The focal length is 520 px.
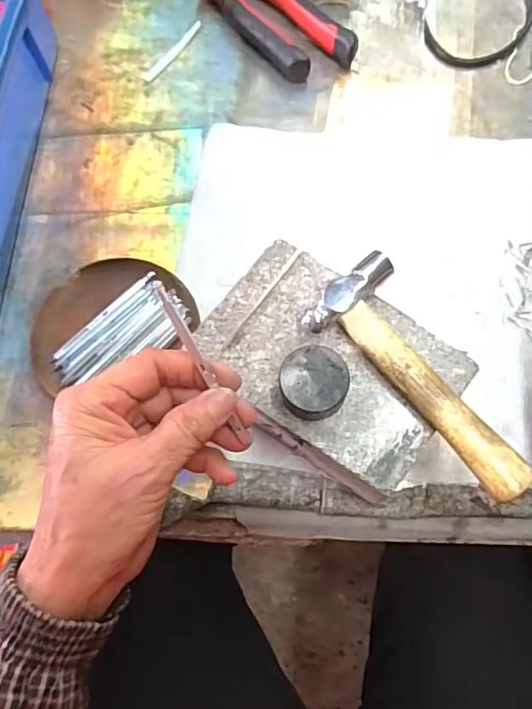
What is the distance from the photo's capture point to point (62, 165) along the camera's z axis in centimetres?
44.0

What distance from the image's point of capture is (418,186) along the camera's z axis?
418 mm

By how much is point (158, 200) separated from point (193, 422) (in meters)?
0.237

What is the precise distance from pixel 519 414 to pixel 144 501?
25.9 centimetres

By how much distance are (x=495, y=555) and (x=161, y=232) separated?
35.8cm

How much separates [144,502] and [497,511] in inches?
8.90

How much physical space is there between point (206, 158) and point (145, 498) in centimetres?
29.3

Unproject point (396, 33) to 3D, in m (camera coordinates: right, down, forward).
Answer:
(0.108, -0.263, 0.454)

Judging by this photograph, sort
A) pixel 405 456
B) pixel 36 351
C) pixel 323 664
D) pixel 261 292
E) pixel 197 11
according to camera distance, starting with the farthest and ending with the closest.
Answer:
1. pixel 323 664
2. pixel 197 11
3. pixel 36 351
4. pixel 261 292
5. pixel 405 456

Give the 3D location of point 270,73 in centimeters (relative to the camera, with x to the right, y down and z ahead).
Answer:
(0.4, -23.0, 45.3)

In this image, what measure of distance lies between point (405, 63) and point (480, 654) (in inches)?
18.45

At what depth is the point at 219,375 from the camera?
0.846 feet

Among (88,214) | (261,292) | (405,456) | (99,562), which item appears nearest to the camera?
(99,562)

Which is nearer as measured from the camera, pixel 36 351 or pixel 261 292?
pixel 261 292

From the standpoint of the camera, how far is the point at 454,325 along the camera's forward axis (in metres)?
0.383

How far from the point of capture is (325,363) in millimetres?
285

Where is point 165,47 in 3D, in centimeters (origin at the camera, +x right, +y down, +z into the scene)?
(-8.5, -25.8, 47.0)

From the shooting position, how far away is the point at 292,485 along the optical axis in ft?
1.108

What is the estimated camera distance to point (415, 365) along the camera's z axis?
11.29 inches

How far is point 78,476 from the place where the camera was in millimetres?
219

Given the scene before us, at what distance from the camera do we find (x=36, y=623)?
207 millimetres

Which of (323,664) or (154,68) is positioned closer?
(154,68)

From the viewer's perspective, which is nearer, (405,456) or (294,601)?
(405,456)
